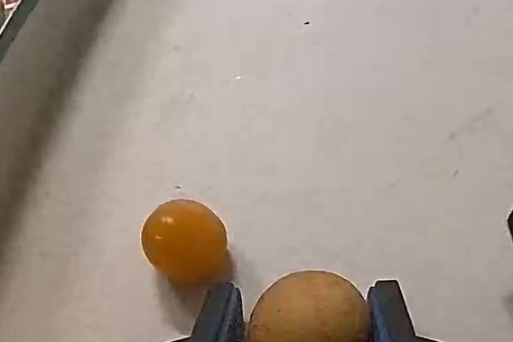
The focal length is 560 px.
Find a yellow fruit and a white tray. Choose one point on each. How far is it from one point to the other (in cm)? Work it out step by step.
Yellow fruit: pixel (306, 337), depth ≈ 10.2 cm
White tray: pixel (321, 16), depth ≈ 17.9 cm
Gap across the image ≈ 8.1 cm
Depth gap = 17.9 - 10.2 = 7.7 cm
Distance = √(gap across the image² + depth gap²) = √(8.1² + 7.7²) = 11.2 cm
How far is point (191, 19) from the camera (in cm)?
17.9
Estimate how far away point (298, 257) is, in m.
0.136
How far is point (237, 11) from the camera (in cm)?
18.1
